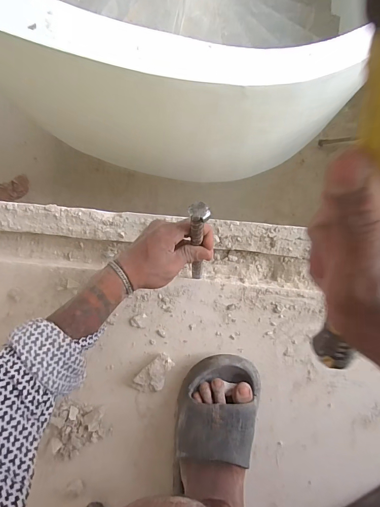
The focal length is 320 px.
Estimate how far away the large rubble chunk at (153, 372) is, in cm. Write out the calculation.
Opposite edges: (170, 358), (140, 391)
Real span ≈ 7.0 cm
Span in pixels = √((170 − 140)² + (391 − 358)²) = 45 px
Distance from the camera = focal length × real span ÷ span in pixels = 320 × 7.0 ÷ 45 = 49.8 cm
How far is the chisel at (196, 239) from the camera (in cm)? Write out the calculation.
Opposite edges: (199, 202), (199, 279)
Real span ≈ 11.2 cm
Span in pixels = 279 − 202 = 77 px
Distance from the camera = focal length × real span ÷ span in pixels = 320 × 11.2 ÷ 77 = 46.5 cm
